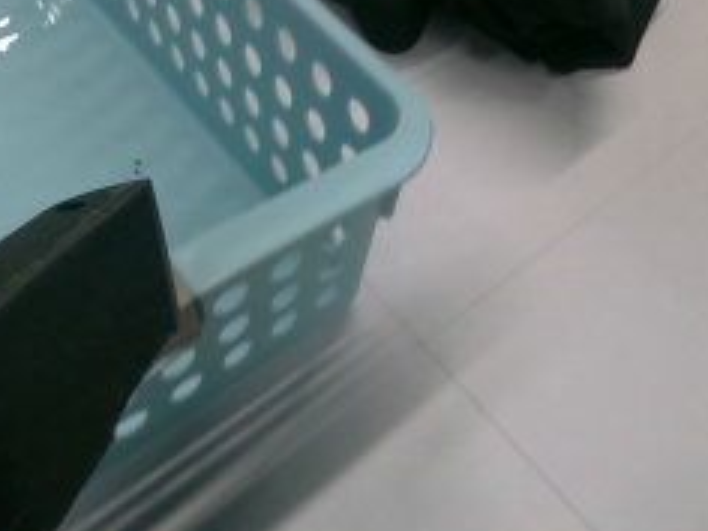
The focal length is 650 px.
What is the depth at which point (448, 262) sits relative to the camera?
8.69 inches

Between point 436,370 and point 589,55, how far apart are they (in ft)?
0.497

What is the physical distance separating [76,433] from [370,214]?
0.099 meters

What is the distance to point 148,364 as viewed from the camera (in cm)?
8.8

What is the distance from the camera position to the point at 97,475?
0.583 ft

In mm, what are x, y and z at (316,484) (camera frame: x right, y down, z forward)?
(-10, 59, 179)

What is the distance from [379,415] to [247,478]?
1.56 inches

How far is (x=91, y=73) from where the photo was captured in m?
0.251

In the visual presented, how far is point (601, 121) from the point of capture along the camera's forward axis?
264 millimetres

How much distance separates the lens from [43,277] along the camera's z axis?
0.224ft

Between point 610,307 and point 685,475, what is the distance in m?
0.059

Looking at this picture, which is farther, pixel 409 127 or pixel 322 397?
pixel 322 397

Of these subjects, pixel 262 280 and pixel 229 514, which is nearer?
pixel 262 280

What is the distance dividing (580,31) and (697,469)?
168 millimetres

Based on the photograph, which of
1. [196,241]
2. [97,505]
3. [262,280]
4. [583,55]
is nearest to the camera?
[196,241]

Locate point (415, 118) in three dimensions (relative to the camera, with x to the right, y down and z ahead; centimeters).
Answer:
(1.4, -3.2, 14.1)

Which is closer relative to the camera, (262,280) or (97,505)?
(262,280)

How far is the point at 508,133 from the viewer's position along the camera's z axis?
25.6cm

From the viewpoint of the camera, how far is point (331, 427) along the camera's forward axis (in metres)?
0.188

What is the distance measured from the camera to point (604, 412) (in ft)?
0.638

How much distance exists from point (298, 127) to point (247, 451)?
3.56 inches

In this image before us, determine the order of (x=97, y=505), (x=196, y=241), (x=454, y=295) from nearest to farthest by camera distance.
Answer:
(x=196, y=241)
(x=97, y=505)
(x=454, y=295)

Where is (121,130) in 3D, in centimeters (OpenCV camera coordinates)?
(-7.9, -4.7, 23.8)
